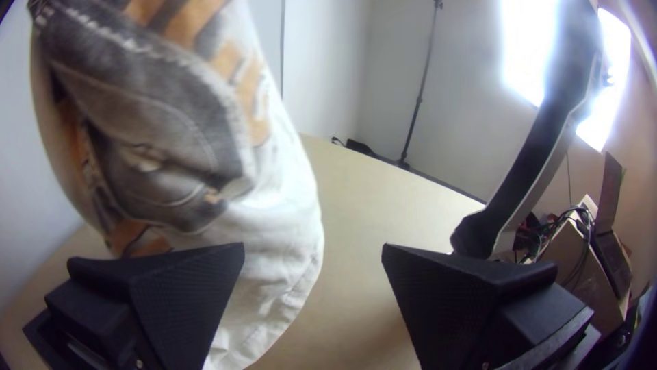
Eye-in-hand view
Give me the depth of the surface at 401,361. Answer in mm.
230 millimeters or so.
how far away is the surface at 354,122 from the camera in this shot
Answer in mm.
The camera is 1913 millimeters from the surface at 354,122.
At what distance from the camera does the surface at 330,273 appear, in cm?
That's 33.9 centimeters.
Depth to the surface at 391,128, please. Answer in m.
Maybe 1.809 meters.
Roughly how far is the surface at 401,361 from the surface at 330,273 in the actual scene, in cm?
Looks like 17.1 centimeters.
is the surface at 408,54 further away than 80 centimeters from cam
Yes.
